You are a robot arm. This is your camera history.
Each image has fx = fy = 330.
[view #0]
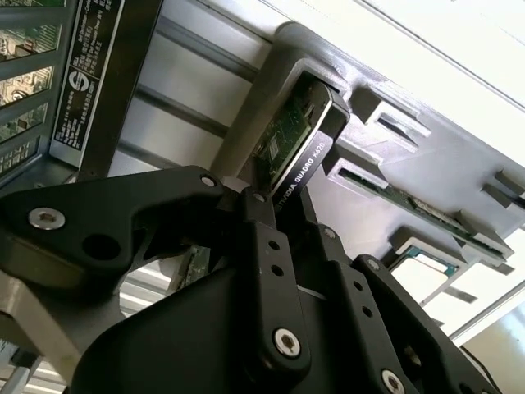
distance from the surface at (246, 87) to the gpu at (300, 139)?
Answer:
Around 7.5 centimeters.
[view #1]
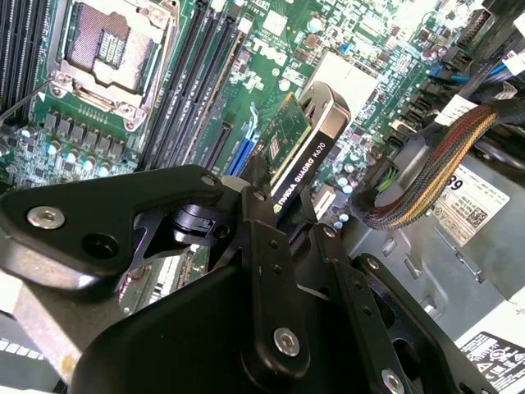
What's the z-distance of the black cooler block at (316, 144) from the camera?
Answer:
Close to 12.9 centimeters.
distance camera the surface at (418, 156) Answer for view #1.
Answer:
I'd say 24.7 centimeters.
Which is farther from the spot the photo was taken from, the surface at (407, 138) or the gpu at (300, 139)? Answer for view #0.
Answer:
The more distant is the surface at (407, 138).
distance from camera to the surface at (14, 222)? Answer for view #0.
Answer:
About 6.0 centimeters.
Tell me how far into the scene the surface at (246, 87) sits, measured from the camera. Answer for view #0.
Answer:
Maybe 19.0 centimeters.
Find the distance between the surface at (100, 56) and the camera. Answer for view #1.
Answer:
The surface at (100, 56) sits about 22.8 centimeters away.
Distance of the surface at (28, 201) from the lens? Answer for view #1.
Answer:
About 6.7 centimeters.
